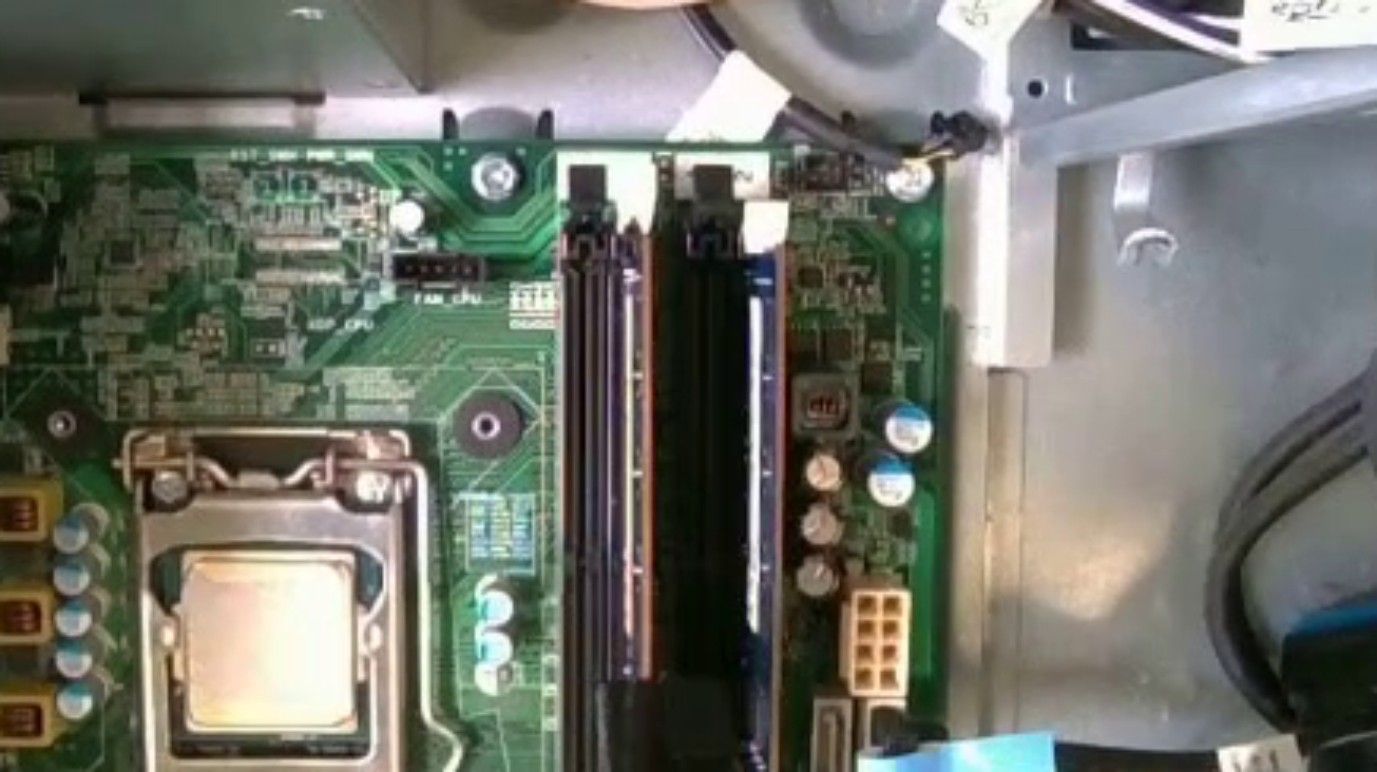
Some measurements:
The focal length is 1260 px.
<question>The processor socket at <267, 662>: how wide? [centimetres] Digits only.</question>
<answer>3.1</answer>
